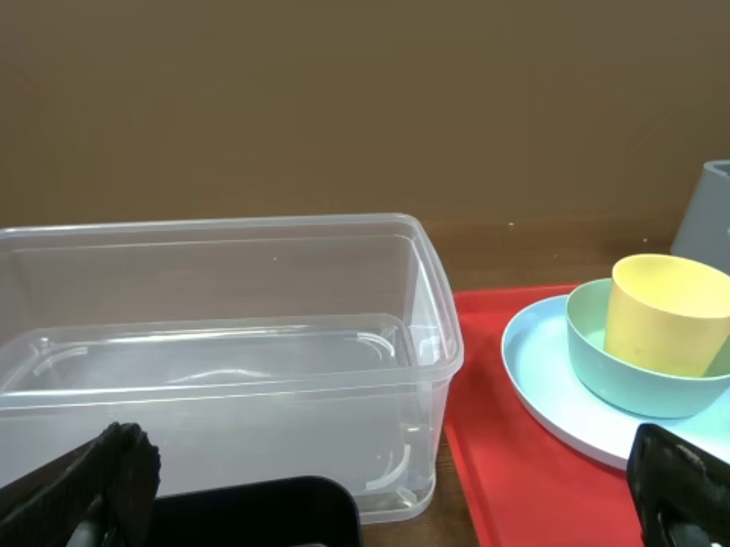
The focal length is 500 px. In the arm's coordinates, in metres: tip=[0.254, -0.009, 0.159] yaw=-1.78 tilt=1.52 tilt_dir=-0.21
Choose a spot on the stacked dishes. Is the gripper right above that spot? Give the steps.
Stacked dishes: pixel (659, 310)
Going straight down, the gripper lands: below the image
Gap right in the image ~ 0.154 m
Gap up in the image ~ 0.170 m
Image right, in the arm's axes = (cos(yaw), sin(yaw)) = (cos(-1.78), sin(-1.78)) = (-0.208, -0.978)
Image up, in the arm's axes = (-sin(yaw), cos(yaw)) = (0.978, -0.208)
Move = gap right * image right + gap up * image up = 0.154 * (-0.208, -0.978) + 0.170 * (0.978, -0.208) = (0.134, -0.186) m
Target = tip + move = (0.254, -0.009) + (0.134, -0.186) = (0.388, -0.195) m
Length of the move = sqrt(0.134**2 + (-0.186)**2) = 0.229 m
Lined up (within 0.02 m)? 0.229 >= 0.02, so no
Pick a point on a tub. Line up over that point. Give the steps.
Tub: pixel (181, 350)
Going straight down, the gripper lands: below the image
Gap right in the image ~ -0.166 m
Gap up in the image ~ 0.245 m
Image right, in the arm's axes = (cos(yaw), sin(yaw)) = (cos(-1.78), sin(-1.78)) = (-0.208, -0.978)
Image up, in the arm's axes = (-sin(yaw), cos(yaw)) = (0.978, -0.208)
Move = gap right * image right + gap up * image up = -0.166 * (-0.208, -0.978) + 0.245 * (0.978, -0.208) = (0.274, 0.111) m
Target = tip + move = (0.254, -0.009) + (0.274, 0.111) = (0.528, 0.102) m
Length of the move = sqrt(0.274**2 + 0.111**2) = 0.296 m
Already lined up (within 0.02 m)? 0.296 >= 0.02, so no
